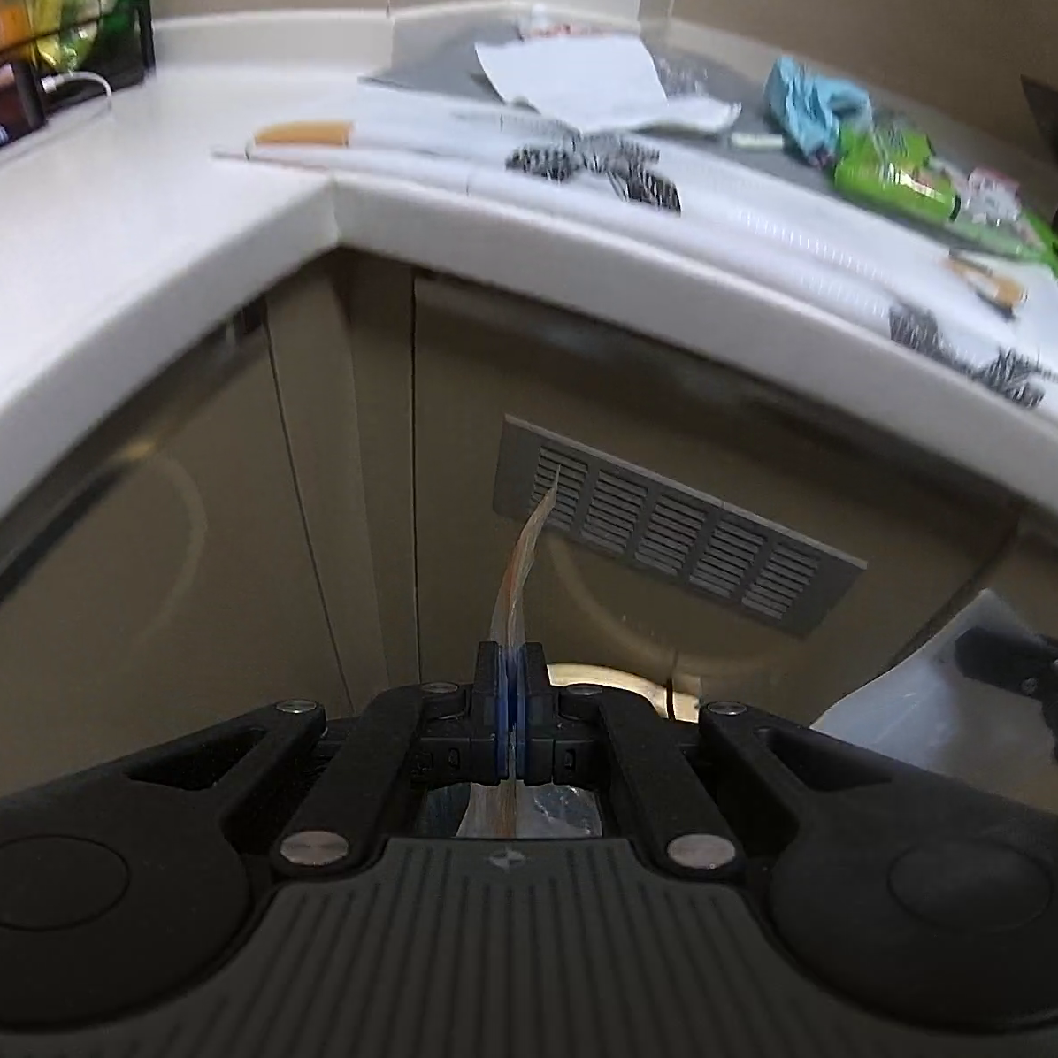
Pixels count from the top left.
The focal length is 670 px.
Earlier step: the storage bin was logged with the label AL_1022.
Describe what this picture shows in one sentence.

A black gripper holds a thin, flat item upright in front of brown cabinets below a white counter with papers and crumpled packaging on it.

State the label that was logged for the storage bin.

The storage bin was logged with the label AL_1022.

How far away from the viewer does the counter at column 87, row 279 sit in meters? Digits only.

0.225

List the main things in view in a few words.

Gripper, counter, cabinets, vent, papers, green packaging, crumpled blue item.

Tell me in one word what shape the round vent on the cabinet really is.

Rectangular

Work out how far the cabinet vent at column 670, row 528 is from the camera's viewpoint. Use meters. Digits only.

0.392

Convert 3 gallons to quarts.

3 gallons is equal to 12 quarts.

